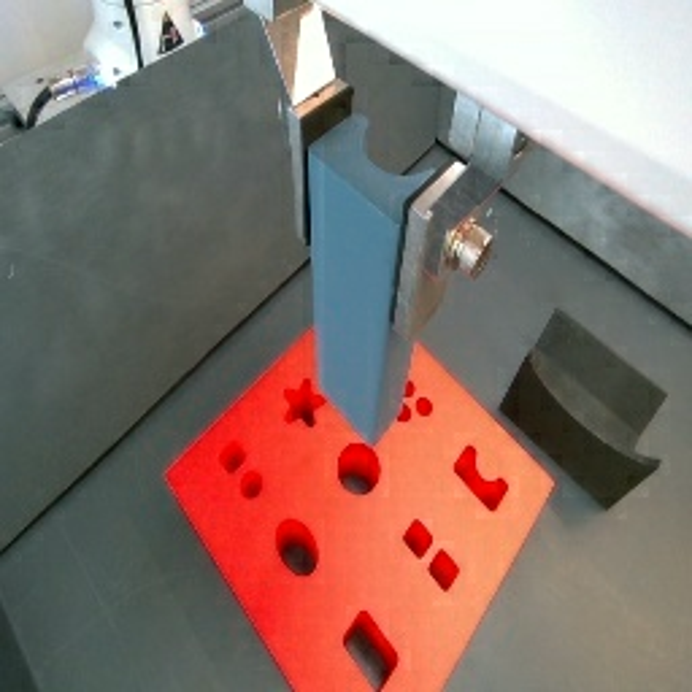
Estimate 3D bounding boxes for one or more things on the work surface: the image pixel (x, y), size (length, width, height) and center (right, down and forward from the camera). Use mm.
black curved block: [574, 396]; [118, 109, 63]; [236, 36, 415] mm

